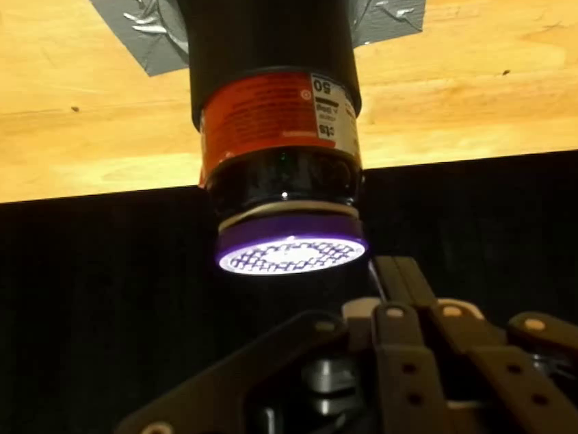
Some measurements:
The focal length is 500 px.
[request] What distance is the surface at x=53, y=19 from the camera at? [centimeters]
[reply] roughly 25.4 cm
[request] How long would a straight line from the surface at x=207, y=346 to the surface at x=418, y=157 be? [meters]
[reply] roughly 0.371 m
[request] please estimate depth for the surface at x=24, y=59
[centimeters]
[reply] roughly 28.3 cm
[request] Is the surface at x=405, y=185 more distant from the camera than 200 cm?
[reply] no
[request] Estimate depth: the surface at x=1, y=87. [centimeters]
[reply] roughly 30.5 cm
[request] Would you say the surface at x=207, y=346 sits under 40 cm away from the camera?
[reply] no
